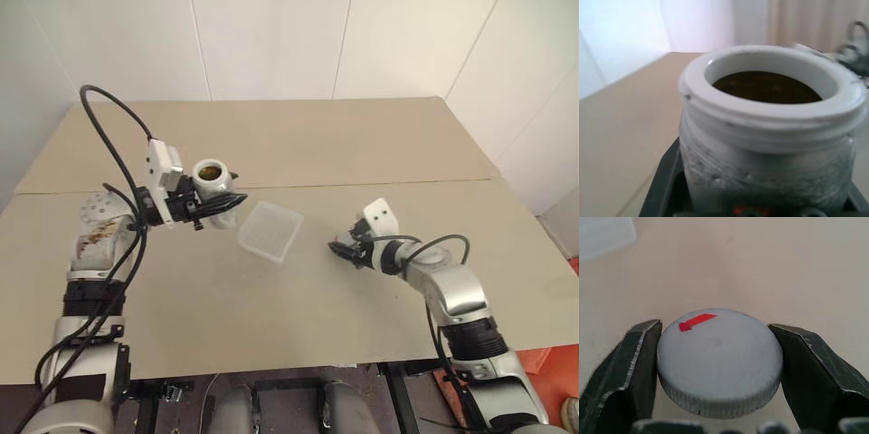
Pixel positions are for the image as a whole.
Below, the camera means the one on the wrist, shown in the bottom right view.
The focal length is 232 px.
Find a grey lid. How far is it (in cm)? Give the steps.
Location: (720, 362)
Edges: (657, 363), (782, 363)
Size in pixels = 782 - 657 = 125 px
True size ~ 4.3 cm
Distance = focal length * true size / size in pixels = 232 * 4.3 / 125 = 8.0 cm
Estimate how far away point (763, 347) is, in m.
0.083
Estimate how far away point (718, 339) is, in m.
0.086
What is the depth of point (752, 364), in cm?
7.7
